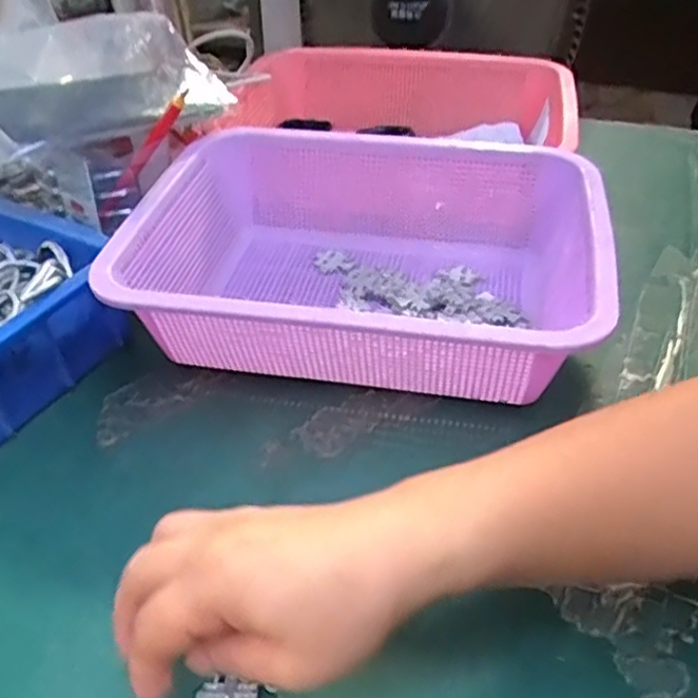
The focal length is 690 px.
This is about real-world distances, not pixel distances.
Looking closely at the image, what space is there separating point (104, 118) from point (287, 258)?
0.166m

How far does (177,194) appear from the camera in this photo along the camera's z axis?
49.2 centimetres

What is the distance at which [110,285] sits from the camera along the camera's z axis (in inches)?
15.52

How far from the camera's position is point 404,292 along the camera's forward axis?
0.487 m

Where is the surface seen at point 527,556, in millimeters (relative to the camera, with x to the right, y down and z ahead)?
(66, 77, 257)

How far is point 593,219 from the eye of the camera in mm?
435

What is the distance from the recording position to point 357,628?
242mm

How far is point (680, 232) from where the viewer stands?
0.571 m

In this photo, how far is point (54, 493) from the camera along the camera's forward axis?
38.2cm

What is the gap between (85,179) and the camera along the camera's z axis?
478 millimetres

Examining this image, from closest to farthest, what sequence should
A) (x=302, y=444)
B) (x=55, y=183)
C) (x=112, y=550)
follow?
(x=112, y=550)
(x=302, y=444)
(x=55, y=183)

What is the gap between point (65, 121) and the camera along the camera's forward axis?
1.506ft

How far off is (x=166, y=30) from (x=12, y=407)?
322mm

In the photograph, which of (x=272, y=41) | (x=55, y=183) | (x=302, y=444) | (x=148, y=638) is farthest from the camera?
(x=272, y=41)

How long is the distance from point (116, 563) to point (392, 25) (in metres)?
0.679

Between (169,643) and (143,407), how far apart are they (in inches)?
7.96

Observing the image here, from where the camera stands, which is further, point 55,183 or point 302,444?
point 55,183

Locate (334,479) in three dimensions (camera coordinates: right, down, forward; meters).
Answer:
(-0.008, 0.073, 0.385)

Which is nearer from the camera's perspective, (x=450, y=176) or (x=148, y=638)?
(x=148, y=638)

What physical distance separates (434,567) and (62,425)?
27.4 centimetres

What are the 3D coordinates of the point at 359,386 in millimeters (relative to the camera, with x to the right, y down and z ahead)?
(6, 24, 435)

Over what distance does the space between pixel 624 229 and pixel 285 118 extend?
34.2 cm

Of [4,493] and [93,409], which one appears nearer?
[4,493]
